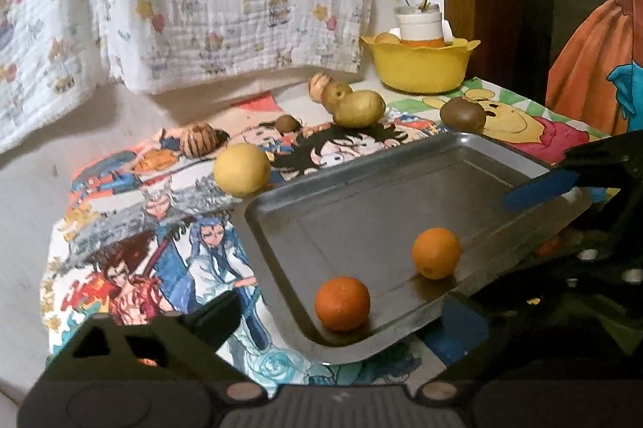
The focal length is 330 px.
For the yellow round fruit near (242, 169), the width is 5.8 centimeters.
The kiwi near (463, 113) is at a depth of 40.7 centimeters.
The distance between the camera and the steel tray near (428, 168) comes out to 35.5 centimeters.
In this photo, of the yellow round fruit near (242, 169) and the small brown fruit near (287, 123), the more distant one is the small brown fruit.
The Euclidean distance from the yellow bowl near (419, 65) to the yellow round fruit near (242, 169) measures 36.8 centimeters.
